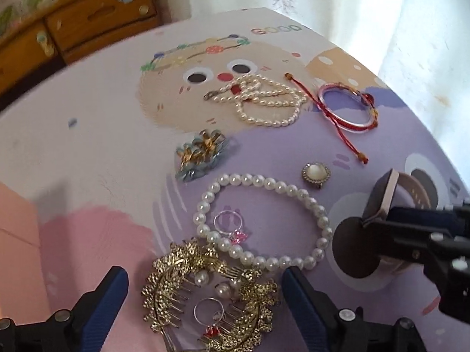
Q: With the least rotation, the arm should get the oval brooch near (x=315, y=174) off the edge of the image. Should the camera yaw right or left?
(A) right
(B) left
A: B
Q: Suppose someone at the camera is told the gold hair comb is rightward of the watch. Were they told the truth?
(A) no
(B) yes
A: A
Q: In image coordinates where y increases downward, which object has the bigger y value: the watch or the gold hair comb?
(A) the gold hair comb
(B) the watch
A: A
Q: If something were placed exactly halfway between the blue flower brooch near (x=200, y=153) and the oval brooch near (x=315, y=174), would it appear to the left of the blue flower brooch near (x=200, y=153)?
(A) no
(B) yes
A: A
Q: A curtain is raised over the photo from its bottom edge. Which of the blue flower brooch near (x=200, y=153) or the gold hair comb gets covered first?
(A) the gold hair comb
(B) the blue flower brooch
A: A
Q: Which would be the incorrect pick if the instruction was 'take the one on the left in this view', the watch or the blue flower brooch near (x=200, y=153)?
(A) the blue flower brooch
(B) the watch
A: B
